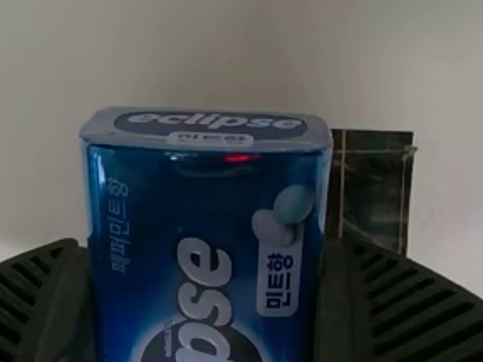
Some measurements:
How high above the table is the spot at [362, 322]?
Roughly 1.9 inches
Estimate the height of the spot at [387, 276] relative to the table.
Roughly 1.4 inches
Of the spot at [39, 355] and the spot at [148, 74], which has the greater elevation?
The spot at [39, 355]
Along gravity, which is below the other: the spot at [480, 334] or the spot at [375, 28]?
The spot at [375, 28]
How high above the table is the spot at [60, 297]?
Roughly 1.5 inches
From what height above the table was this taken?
Roughly 5.4 inches
